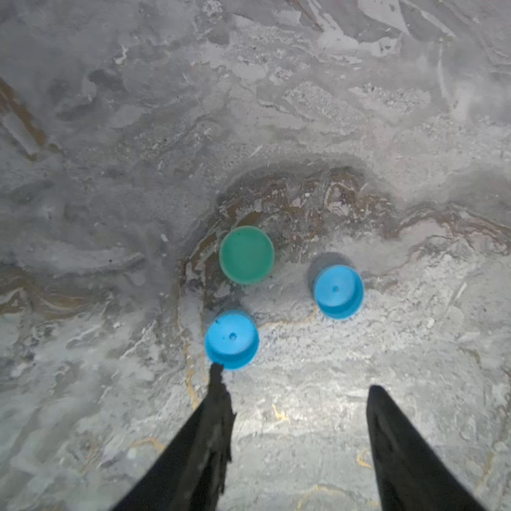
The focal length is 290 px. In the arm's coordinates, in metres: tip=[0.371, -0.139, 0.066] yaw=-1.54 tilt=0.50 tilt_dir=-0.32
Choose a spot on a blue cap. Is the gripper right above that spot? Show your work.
Blue cap: at (232, 336)
Spot straight below the gripper: (279, 343)
Offset right in the picture: about -0.024 m
Offset up in the picture: about 0.007 m
Picture right, in the arm's axes = (cos(yaw), sin(yaw)) = (cos(-1.54), sin(-1.54)) = (0.031, -1.000)
Picture up, in the arm's axes = (-sin(yaw), cos(yaw)) = (1.000, 0.031)
Move = offset right * picture right + offset up * picture up = -0.024 * (0.031, -1.000) + 0.007 * (1.000, 0.031) = (0.006, 0.024) m
Target = tip + move = (0.371, -0.139) + (0.006, 0.024) = (0.377, -0.115) m
Length of the move = sqrt(0.006^2 + 0.024^2) = 0.025 m
Lined up (within 0.02 m)? 0.025 >= 0.02, so no
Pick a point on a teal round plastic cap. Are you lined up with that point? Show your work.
Teal round plastic cap: at (246, 249)
Spot straight below the gripper: (279, 343)
Offset right in the picture: about -0.017 m
Offset up in the picture: about 0.047 m
Picture right, in the arm's axes = (cos(yaw), sin(yaw)) = (cos(-1.54), sin(-1.54)) = (0.031, -1.000)
Picture up, in the arm's axes = (-sin(yaw), cos(yaw)) = (1.000, 0.031)
Move = offset right * picture right + offset up * picture up = -0.017 * (0.031, -1.000) + 0.047 * (1.000, 0.031) = (0.046, 0.018) m
Target = tip + move = (0.371, -0.139) + (0.046, 0.018) = (0.417, -0.121) m
Length of the move = sqrt(0.046^2 + 0.018^2) = 0.049 m
Lined up (within 0.02 m)? 0.049 >= 0.02, so no
